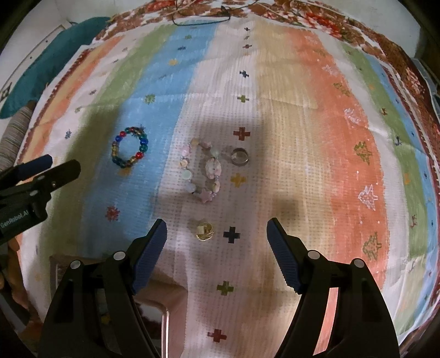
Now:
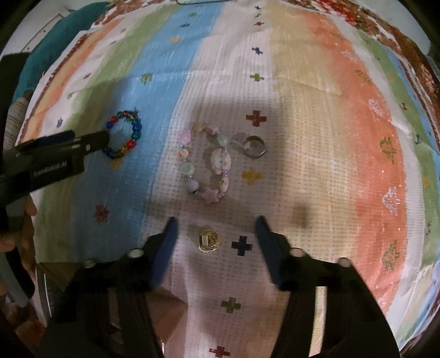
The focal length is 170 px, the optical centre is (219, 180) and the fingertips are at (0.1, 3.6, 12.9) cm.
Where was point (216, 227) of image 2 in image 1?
[210, 220]
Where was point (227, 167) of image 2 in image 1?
[218, 173]
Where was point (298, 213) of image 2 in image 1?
[276, 208]
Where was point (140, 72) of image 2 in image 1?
[144, 92]
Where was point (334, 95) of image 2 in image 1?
[310, 109]
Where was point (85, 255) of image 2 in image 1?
[94, 250]
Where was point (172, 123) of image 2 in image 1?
[174, 139]
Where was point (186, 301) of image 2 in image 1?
[186, 287]
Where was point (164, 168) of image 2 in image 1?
[168, 175]
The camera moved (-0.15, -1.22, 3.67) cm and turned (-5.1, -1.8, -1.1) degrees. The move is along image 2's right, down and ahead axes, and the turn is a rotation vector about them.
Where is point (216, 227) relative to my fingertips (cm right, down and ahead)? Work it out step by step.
Same point in image 1: (210, 220)
Lens distortion: small
With the camera's turn undone = (210, 220) rotated by (5.1, 1.8, 1.1) degrees = (215, 204)
Disparity in y = 204 - 227 = -23 px
Pixels from centre = 204 - 180 = 24 px
Depth = (focal length * move down - pixels from centre * move ahead) / disparity = (170 * (-1.22) - 24 * 3.67) / (-23) = (-207.4 - 88.08) / (-23) = -295.48 / (-23) = 12.8 cm
Right of the camera = (x - centre x) * depth / focal length = (216 - 219) * 12.8 / 170 = -0.2 cm
Down from the camera = (y - centre y) * depth / focal length = (227 - 180) * 12.8 / 170 = 3.5 cm
From the fingertips = (right, down, depth) - fingertips = (-0.2, 3.5, 12.8) - (0.1, 3.6, 12.9) = (-0.3, -0.1, -0.1) cm
Between the fingers? yes
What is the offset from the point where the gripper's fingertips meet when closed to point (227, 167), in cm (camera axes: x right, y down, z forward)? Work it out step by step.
Same point in image 1: (218, 173)
Lens distortion: small
With the camera's turn undone = (218, 173) rotated by (5.1, 1.8, 1.1) degrees = (224, 158)
Disparity in y = 158 - 167 = -9 px, too small to triangulate
Depth by eye: about 14.2 cm
Right of the camera = (x - centre x) * depth / focal length = (227 - 219) * 14.2 / 170 = 0.7 cm
Down from the camera = (y - centre y) * depth / focal length = (167 - 180) * 14.2 / 170 = -1.1 cm
From the fingertips = (right, down, depth) - fingertips = (0.7, -1.1, 14.2) - (0.1, 3.6, 12.9) = (0.6, -4.7, 1.3) cm
Between the fingers? no
